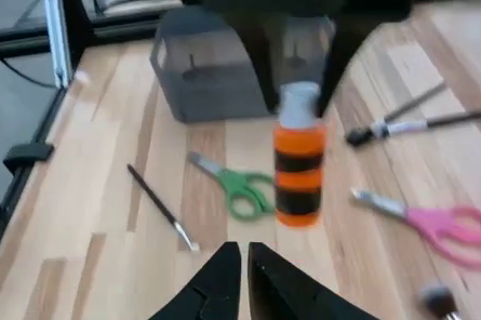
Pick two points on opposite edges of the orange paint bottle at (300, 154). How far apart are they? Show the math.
Actual size ≈ 3.1 cm
Edge pixels: (275, 154), (323, 154)
Size in pixels = 323 - 275 = 48 px
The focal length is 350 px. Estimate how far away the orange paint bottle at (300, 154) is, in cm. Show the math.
Depth = focal length × actual size / size in pixels = 350 × 3.1 / 48 = 22.6 cm
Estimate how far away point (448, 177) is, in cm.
33.0
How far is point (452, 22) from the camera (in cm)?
49.3
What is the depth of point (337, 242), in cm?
30.5
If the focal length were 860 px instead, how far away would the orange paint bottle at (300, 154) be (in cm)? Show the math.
Depth = focal length × actual size / size in pixels = 860 × 3.1 / 48 = 55.5 cm
